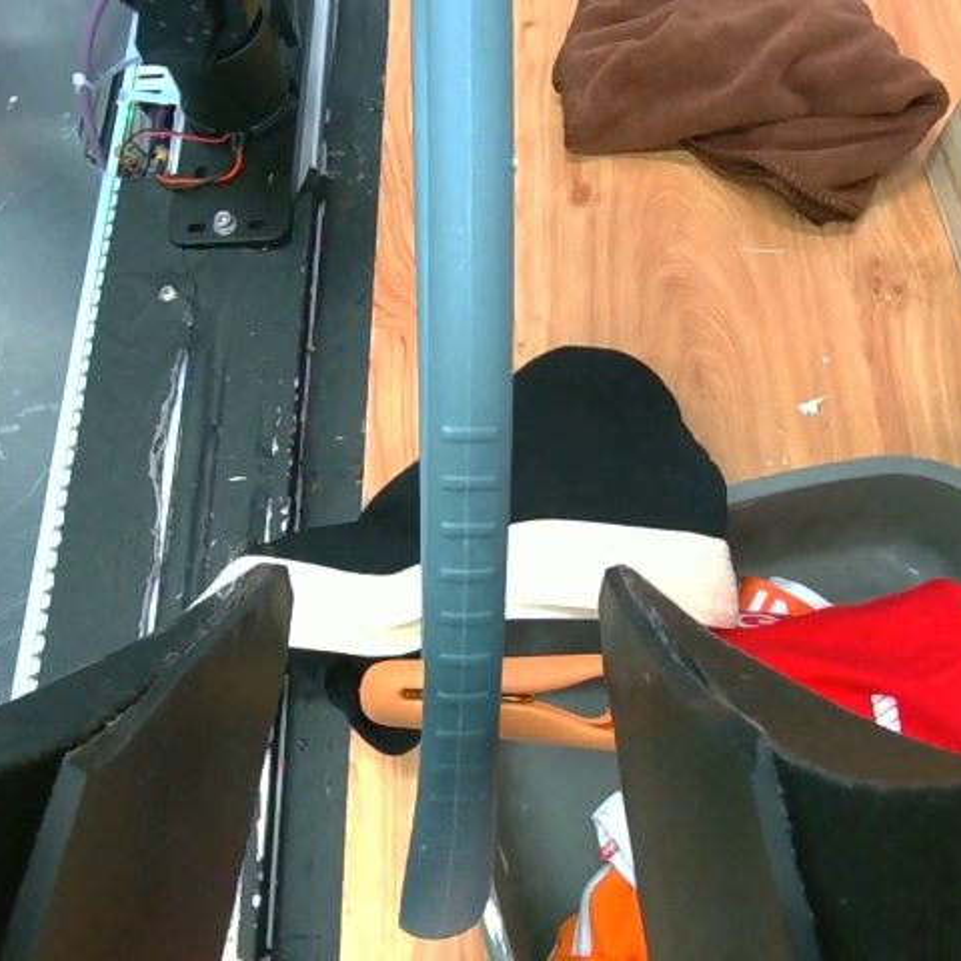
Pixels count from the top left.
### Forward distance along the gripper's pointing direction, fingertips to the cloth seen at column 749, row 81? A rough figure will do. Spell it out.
thirty-seven centimetres

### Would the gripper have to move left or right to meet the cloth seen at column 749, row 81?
right

